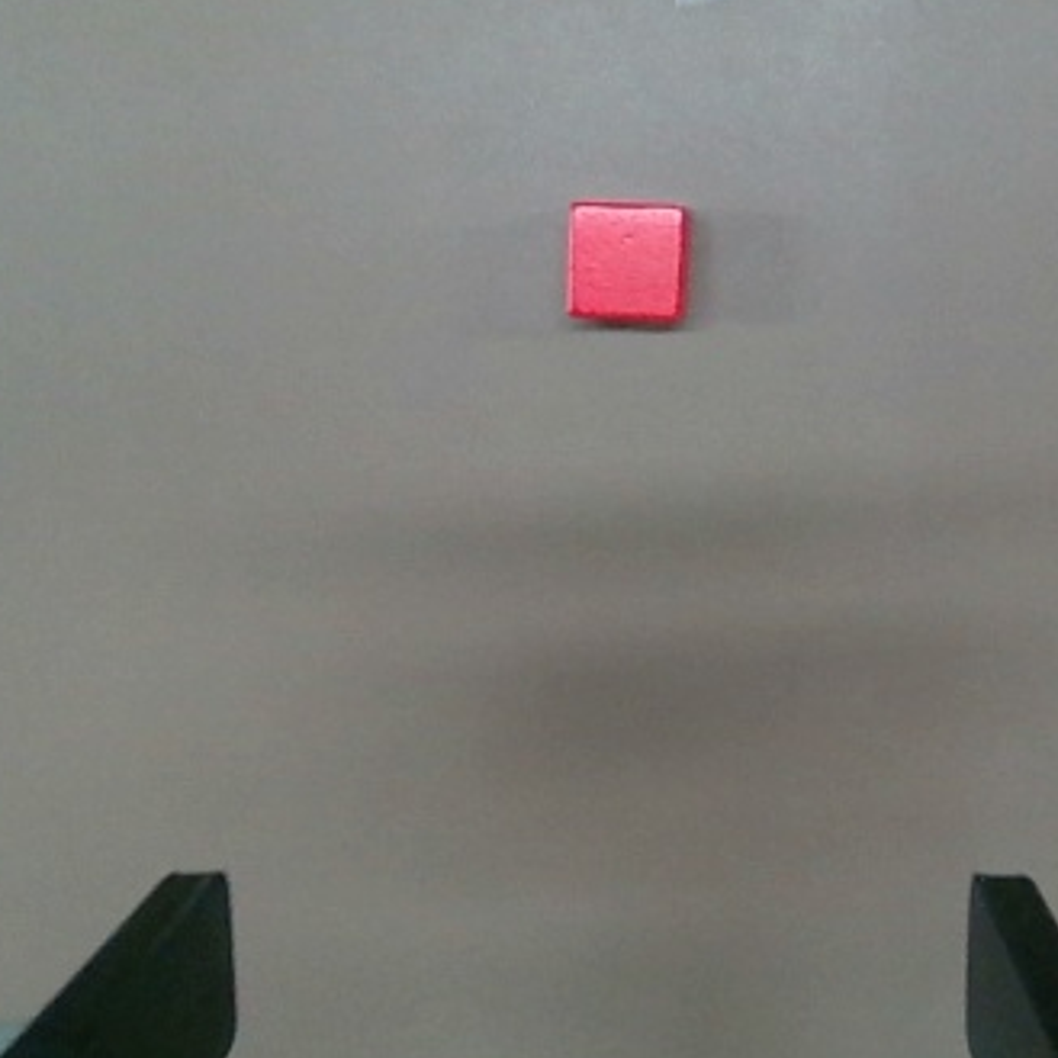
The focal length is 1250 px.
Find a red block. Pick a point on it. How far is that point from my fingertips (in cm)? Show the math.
Where the fingertips would meet: at (603, 902), depth ≈ 16.4 cm
Red block: at (631, 262), depth ≈ 52.7 cm
Forward = object depth - fingertip depth = 52.7 - 16.4 = 36.3 cm
Right of the fingertips ≈ -1.1 cm
Down from the fingertips ≈ -13.4 cm
Straight-line distance = √(forward² + right² + down²) = √(36.3² + (-1.1)² + (-13.4)²) = 38.7 cm
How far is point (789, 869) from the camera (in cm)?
62.5
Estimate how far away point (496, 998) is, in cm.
64.2
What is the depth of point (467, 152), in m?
0.567
